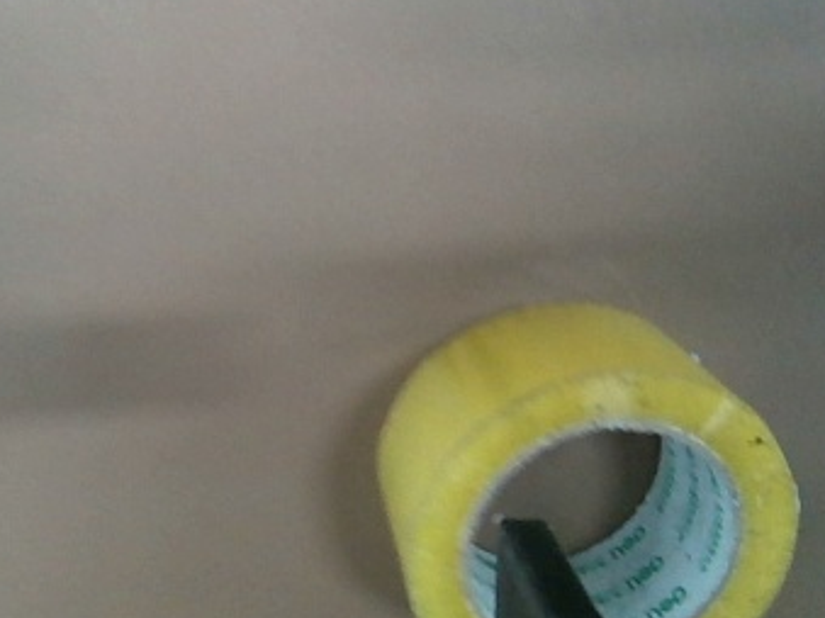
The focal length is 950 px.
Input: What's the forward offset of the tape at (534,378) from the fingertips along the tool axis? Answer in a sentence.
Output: For the fingertips to be even with the tape at (534,378), the arm must advance 3.4 inches.
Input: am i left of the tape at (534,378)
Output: yep
